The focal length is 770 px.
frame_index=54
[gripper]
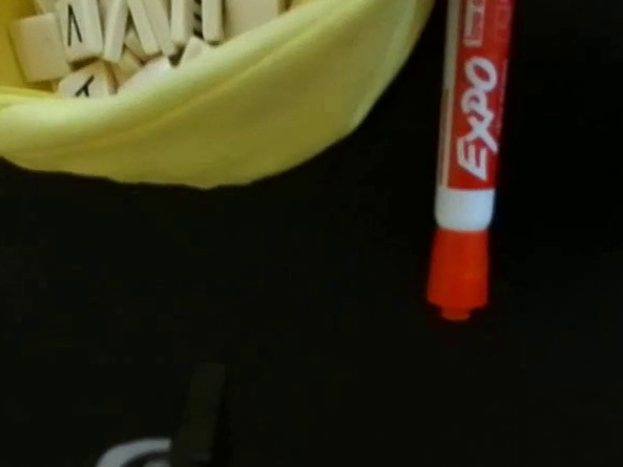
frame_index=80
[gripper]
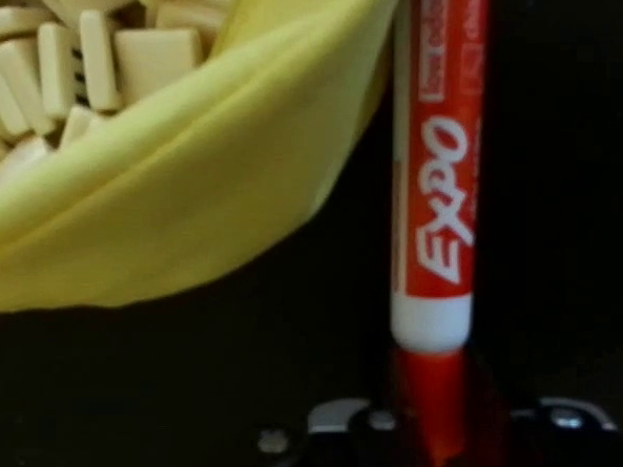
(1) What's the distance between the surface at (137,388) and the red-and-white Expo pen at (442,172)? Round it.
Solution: Approximately 10 centimeters
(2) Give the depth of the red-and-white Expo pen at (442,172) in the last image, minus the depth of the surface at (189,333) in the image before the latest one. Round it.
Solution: -12 centimeters
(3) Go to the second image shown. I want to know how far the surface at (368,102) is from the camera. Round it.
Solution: Approximately 15 centimeters
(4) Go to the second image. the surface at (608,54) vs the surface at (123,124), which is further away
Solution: The surface at (608,54)
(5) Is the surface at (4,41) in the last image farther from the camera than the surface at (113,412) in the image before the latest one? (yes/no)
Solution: No
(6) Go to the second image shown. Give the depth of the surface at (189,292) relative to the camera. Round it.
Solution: Approximately 19 centimeters
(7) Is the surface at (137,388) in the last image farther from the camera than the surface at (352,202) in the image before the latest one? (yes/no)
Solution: No
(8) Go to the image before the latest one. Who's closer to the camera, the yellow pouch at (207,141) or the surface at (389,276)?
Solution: The yellow pouch at (207,141)
